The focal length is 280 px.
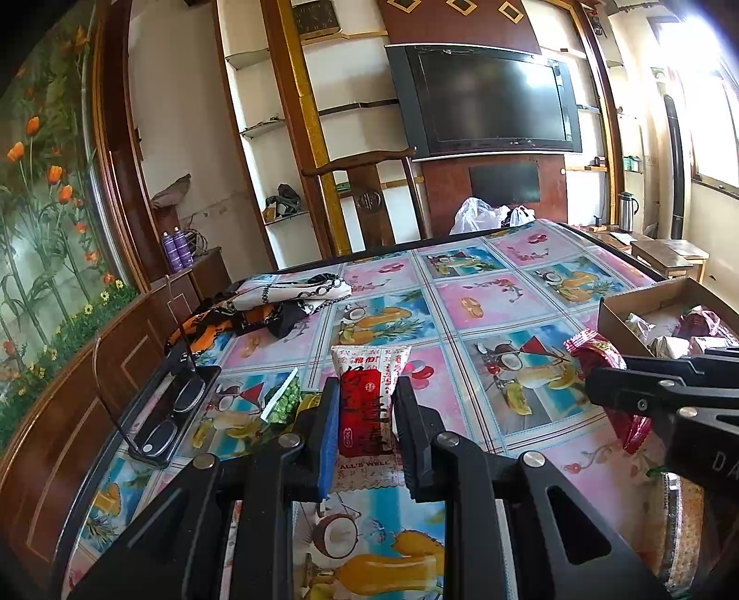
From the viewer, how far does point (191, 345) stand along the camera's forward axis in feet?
1.295

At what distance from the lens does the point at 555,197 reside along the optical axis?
5.040 ft

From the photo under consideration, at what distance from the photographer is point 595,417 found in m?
0.161

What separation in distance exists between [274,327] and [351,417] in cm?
29.6

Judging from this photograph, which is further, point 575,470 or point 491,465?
point 575,470

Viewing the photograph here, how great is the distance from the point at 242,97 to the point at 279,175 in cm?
53.6

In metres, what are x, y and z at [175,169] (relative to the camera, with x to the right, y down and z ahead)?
(-1.197, -0.877, 1.299)

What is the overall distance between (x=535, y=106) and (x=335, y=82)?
118.7 centimetres

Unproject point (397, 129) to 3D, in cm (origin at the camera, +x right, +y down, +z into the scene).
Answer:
(16.0, -100.0, 132.7)

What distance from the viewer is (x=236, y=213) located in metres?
1.490

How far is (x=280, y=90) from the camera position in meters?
1.084

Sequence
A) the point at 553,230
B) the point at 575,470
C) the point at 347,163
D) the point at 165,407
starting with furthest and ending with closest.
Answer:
the point at 347,163 > the point at 553,230 > the point at 165,407 > the point at 575,470

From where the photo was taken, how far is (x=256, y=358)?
0.348 meters

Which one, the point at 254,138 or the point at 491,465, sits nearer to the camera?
the point at 491,465

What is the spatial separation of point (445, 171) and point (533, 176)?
25.01 inches

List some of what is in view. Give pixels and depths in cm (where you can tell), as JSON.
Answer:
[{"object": "cardboard box", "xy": [619, 314]}, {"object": "yellow packet", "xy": [308, 403]}, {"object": "table", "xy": [485, 295], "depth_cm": 36.1}, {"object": "patterned scarf", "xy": [287, 295], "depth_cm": 40.8}, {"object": "red packet", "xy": [596, 350], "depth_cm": 10.6}]

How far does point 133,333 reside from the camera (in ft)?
2.967

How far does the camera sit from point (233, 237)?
61.16 inches
